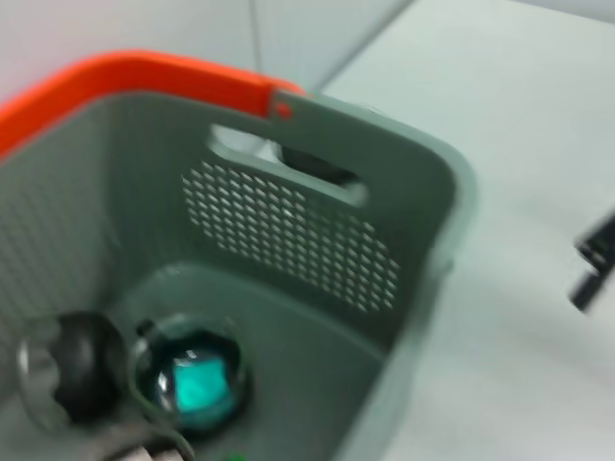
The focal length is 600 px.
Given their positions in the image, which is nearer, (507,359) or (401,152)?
(401,152)

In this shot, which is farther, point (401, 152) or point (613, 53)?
point (613, 53)

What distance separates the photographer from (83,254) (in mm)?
400

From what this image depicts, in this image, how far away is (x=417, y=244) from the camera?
32.8 centimetres

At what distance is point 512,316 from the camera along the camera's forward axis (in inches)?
17.31

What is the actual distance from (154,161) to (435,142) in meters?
0.190

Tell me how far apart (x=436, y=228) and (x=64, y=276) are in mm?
244

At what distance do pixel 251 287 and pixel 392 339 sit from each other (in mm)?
119

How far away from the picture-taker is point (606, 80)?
62.4 centimetres

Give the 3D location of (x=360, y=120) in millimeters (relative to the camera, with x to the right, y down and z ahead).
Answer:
(27, -57, 308)

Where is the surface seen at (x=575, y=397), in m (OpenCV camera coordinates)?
(0.175, 0.110, 0.397)

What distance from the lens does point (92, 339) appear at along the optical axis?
0.364 meters

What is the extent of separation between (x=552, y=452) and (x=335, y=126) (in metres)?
0.244

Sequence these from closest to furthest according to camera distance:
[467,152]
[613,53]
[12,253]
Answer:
[12,253], [467,152], [613,53]

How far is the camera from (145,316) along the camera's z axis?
1.473ft

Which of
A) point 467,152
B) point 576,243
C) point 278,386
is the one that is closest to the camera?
point 278,386

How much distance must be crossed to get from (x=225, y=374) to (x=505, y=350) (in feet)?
0.636

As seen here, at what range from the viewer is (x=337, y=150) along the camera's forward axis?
0.326 m

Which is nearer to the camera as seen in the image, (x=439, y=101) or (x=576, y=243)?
(x=576, y=243)

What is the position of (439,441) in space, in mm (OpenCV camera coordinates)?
(83, 134, 381)

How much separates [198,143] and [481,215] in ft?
0.830

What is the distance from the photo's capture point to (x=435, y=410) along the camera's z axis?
1.295 feet

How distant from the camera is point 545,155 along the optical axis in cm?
55.3
